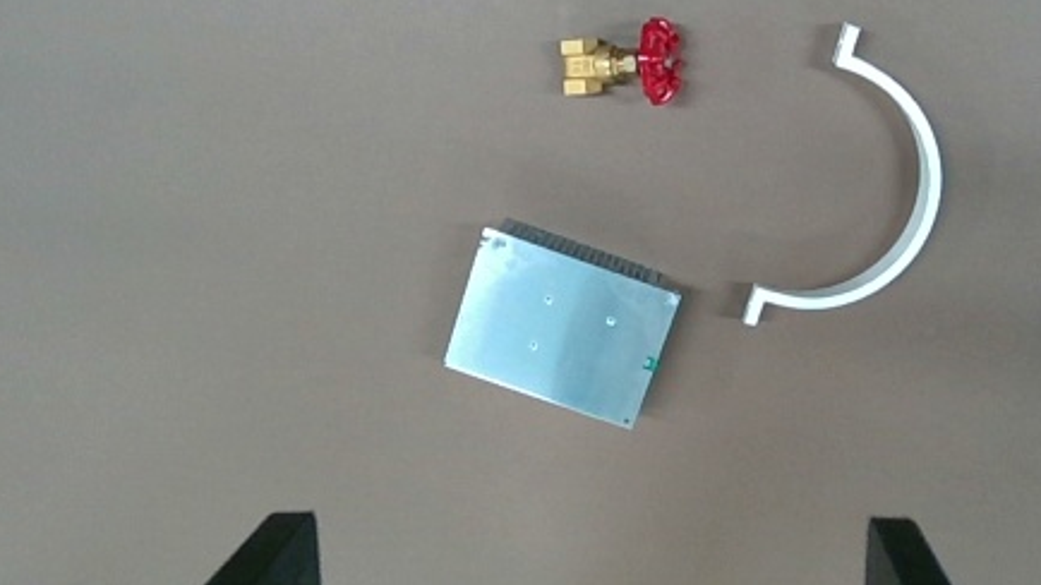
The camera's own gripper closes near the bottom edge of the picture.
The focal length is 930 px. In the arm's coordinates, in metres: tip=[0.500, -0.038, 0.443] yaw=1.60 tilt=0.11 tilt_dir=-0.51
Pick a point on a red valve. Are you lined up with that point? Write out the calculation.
Red valve: at (660, 63)
Going straight down, the gripper lands at: (673, 186)
Offset right in the image ≈ -0.005 m
Offset up in the image ≈ 0.079 m
Image right, in the arm's axes = (cos(yaw), sin(yaw)) = (cos(1.60), sin(1.60)) = (-0.029, 1.000)
Image up, in the arm's axes = (-sin(yaw), cos(yaw)) = (-1.000, -0.029)
Move = offset right × image right + offset up × image up = -0.005 × (-0.029, 1.000) + 0.079 × (-1.000, -0.029) = (-0.079, -0.007) m
Target = tip + move = (0.500, -0.038) + (-0.079, -0.007) = (0.421, -0.045) m
Length of the move = √((-0.079)² + (-0.007)²) = 0.079 m
Lined up (within 0.02 m)? 0.079 ≥ 0.02, so no
